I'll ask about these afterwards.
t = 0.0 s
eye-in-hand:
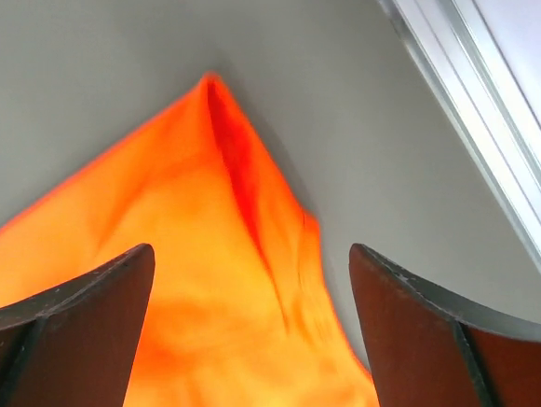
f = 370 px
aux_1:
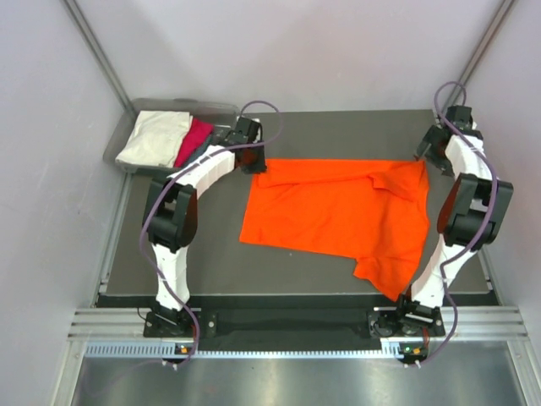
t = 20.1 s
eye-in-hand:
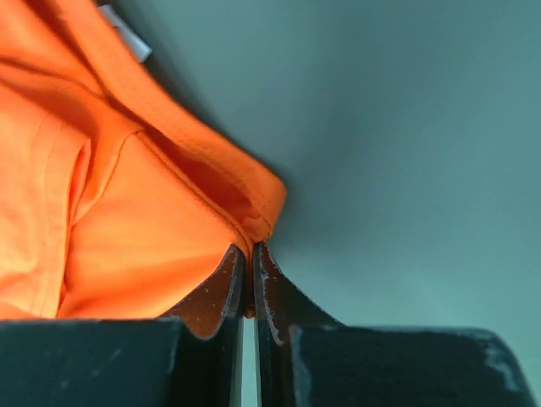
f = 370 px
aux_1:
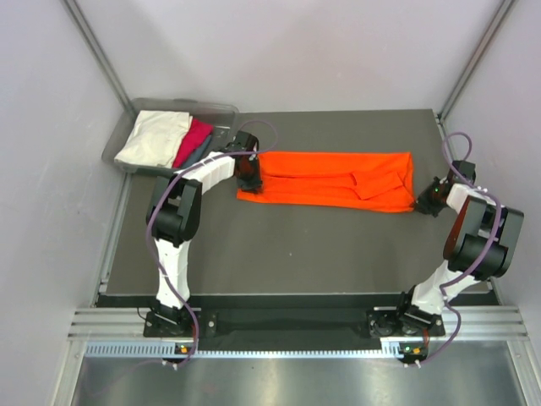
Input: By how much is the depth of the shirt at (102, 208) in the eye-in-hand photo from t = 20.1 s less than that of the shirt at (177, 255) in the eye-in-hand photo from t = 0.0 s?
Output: 79 mm
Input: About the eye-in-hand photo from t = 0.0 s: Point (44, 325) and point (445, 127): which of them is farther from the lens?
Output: Point (445, 127)
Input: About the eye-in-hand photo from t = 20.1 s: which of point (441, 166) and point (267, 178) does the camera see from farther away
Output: Point (267, 178)
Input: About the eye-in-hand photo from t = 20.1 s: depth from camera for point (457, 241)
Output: 126 mm
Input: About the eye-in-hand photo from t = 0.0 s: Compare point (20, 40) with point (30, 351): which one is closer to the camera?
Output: Point (30, 351)
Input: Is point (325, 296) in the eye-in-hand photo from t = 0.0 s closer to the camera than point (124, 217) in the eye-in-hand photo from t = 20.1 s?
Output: No
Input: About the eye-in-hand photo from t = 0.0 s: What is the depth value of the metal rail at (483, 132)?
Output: 215 mm
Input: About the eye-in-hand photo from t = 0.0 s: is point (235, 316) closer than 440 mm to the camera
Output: Yes
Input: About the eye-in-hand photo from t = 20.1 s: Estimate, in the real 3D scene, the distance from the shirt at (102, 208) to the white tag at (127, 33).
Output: 72 mm
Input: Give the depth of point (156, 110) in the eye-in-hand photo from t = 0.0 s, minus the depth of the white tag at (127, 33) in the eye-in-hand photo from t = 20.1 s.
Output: 86 mm
